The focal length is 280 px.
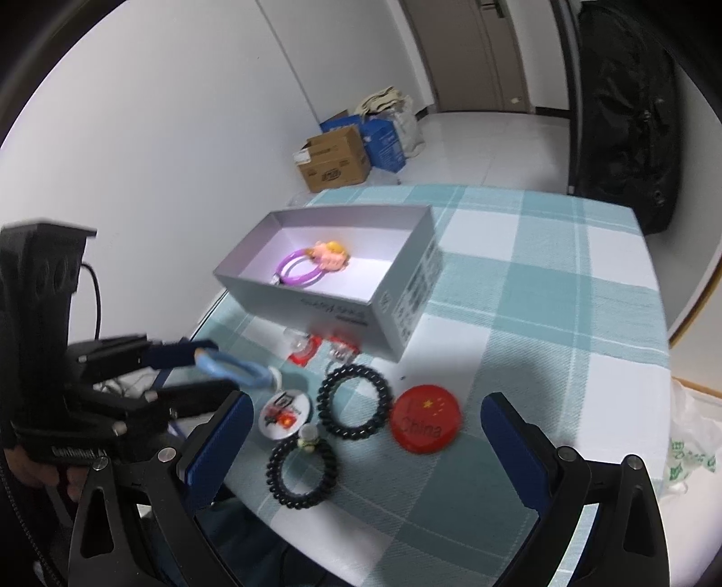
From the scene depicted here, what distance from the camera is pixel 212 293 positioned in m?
0.968

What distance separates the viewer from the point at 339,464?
153 millimetres

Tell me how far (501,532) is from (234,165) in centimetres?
119.3

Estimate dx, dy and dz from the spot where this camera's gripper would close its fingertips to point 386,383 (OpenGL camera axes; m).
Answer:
(0.011, -0.008, -0.046)

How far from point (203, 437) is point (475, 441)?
135mm

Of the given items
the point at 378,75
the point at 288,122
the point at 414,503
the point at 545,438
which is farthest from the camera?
the point at 378,75

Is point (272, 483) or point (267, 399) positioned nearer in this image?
point (272, 483)

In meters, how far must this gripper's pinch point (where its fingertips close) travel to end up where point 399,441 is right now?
0.046

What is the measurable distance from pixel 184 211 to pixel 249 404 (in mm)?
990

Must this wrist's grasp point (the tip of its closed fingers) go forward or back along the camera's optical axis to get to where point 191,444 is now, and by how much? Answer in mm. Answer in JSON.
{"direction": "back", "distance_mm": 62}

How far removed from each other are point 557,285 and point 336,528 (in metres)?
0.226

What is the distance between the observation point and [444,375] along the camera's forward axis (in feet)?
0.559

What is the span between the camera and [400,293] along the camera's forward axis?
167 mm

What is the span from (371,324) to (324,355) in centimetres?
6.8

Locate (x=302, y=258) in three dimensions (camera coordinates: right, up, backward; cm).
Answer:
(-7.4, 6.2, -30.3)

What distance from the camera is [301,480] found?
0.497 feet

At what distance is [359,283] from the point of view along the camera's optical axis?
0.816 ft

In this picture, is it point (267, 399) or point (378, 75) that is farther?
point (378, 75)

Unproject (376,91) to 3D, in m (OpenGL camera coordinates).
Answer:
(0.055, 1.461, -1.403)

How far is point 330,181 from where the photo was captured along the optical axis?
42.64 inches

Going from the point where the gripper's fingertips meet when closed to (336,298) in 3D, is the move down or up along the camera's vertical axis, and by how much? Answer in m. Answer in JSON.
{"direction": "up", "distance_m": 0.045}

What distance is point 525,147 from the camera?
1.161m

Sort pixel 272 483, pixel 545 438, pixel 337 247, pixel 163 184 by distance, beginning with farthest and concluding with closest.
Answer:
pixel 163 184 > pixel 337 247 > pixel 272 483 > pixel 545 438

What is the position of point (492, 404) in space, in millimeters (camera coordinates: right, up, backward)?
(47, -34, -94)

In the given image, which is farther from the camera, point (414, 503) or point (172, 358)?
point (172, 358)

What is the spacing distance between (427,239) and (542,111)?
2.397 metres

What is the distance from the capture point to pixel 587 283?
16.7 cm
